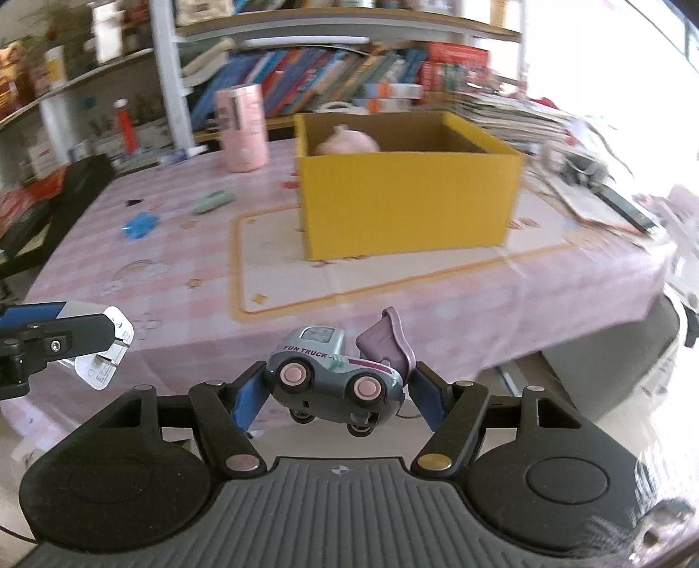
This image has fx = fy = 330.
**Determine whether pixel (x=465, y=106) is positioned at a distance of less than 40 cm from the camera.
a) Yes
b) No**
b)

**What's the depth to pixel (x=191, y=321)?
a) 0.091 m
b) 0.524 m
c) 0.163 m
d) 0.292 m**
d)

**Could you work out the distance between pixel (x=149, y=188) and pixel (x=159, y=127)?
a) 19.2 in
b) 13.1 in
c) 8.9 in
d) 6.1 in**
b)

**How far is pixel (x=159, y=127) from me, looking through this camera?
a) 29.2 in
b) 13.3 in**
a)

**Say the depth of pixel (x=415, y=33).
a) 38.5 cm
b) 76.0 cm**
b)

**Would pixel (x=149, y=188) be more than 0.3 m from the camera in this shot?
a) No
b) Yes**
b)

